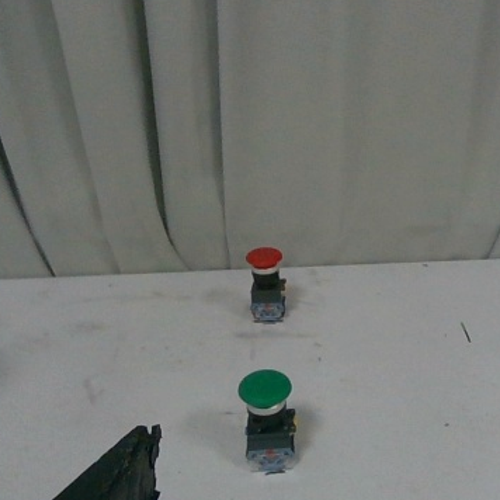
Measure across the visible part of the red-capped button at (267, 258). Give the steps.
Actual size ~ 3.6 cm
Edge pixels: (246, 258), (281, 258)
Size in the image = 281 - 246 = 35 px
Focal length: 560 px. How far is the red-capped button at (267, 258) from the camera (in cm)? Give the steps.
Distance = focal length * actual size / size in the image = 560 * 3.6 / 35 = 57.6 cm
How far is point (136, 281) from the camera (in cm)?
69.5
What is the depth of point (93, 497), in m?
0.080
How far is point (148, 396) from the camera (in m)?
0.510
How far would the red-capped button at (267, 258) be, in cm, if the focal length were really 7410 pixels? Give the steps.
Distance = focal length * actual size / size in the image = 7410 * 3.6 / 35 = 762.2 cm
